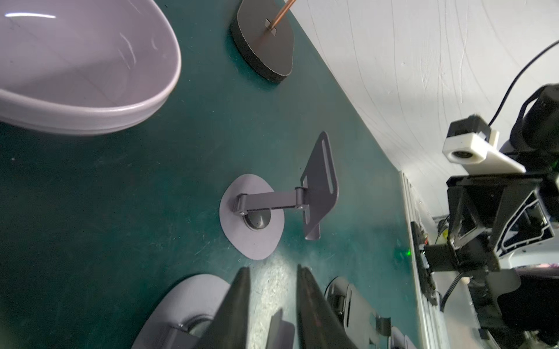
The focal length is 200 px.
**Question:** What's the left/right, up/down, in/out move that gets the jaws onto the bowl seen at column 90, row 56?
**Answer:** Left 14.2 cm, up 9.2 cm, forward 10.7 cm

